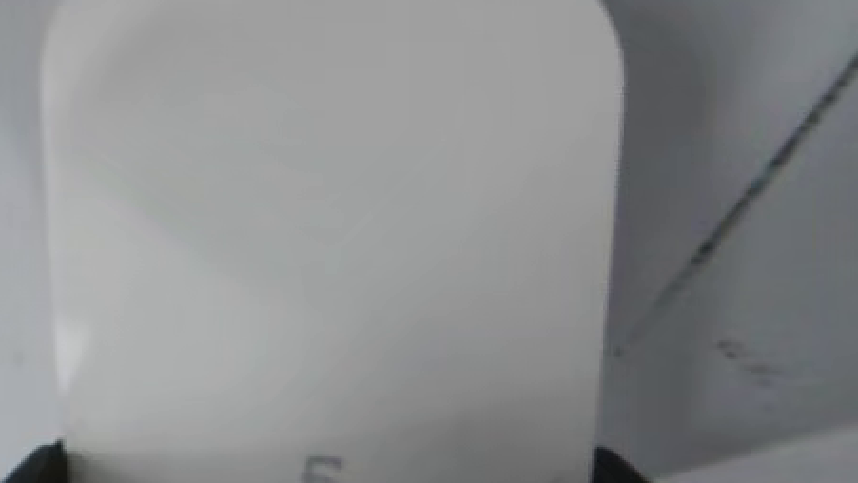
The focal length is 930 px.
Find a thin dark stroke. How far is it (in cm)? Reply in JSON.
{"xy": [803, 132], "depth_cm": 12.5}
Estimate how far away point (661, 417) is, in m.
0.144
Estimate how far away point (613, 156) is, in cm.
9.5
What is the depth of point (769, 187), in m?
0.129
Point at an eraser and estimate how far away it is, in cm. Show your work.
Location: (326, 305)
Edges: (58, 367), (600, 367)
Span in pixels = 600 − 58 = 542 px
Physical span ≈ 5.9 cm
Depth = focal length × physical span ÷ span in pixels = 930 × 5.9 ÷ 542 = 10.1 cm
